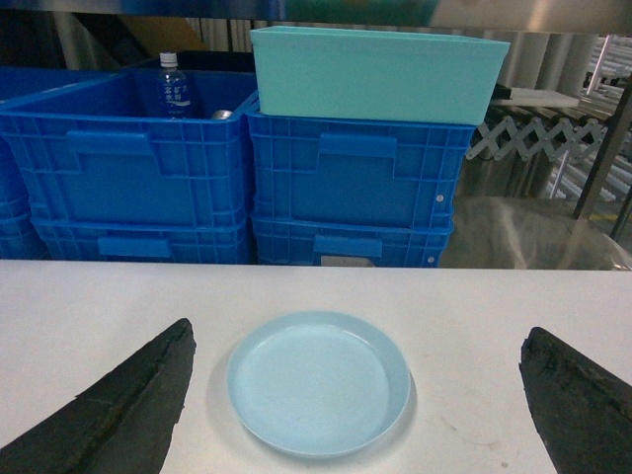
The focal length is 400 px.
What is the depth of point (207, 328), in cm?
47.1
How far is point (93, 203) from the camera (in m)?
0.563
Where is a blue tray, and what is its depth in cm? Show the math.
Position in the image: (318, 383)
Endpoints: (227, 385), (411, 385)
Span in pixels = 411 - 227 = 184 px
True span ~ 18.1 cm
Distance = focal length * true span / span in pixels = 400 * 18.1 / 184 = 39.3 cm
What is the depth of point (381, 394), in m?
0.397
